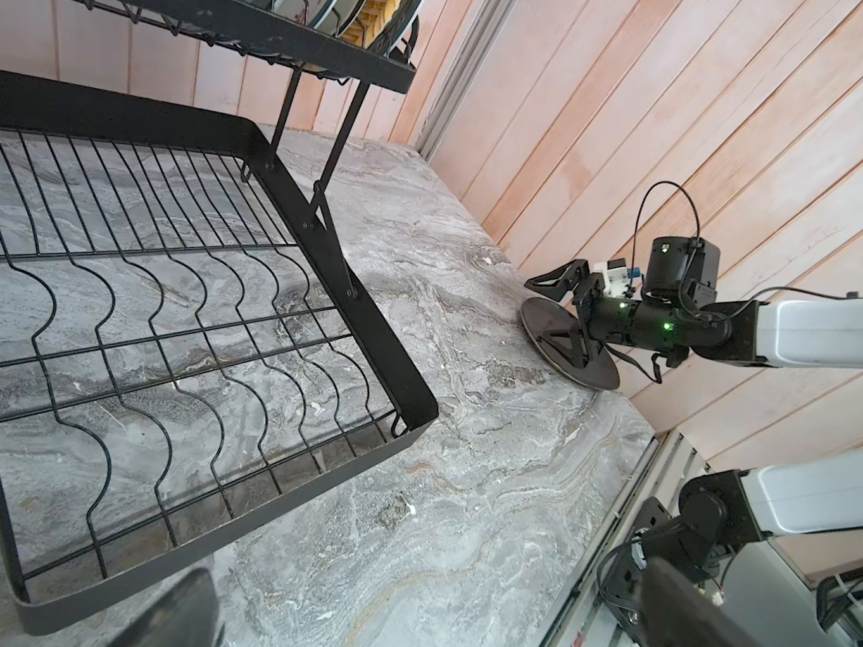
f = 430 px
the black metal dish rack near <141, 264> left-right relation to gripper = Left
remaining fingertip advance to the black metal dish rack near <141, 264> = 32 cm
